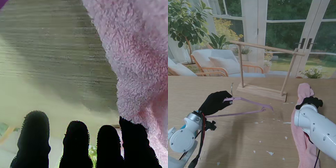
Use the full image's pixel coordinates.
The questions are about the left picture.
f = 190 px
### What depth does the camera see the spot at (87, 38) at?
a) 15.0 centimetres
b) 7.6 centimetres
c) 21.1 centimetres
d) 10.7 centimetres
d)

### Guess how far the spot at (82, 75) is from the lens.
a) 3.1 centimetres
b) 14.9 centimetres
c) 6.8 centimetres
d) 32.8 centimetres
b)

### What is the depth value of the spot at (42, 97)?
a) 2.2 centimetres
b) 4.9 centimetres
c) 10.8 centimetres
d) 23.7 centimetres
d)

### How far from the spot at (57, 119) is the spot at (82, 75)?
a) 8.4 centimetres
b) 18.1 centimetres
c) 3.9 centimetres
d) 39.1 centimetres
b)

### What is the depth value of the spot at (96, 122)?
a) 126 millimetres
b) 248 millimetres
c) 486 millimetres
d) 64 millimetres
b)

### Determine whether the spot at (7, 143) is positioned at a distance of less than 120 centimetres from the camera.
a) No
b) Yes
b)

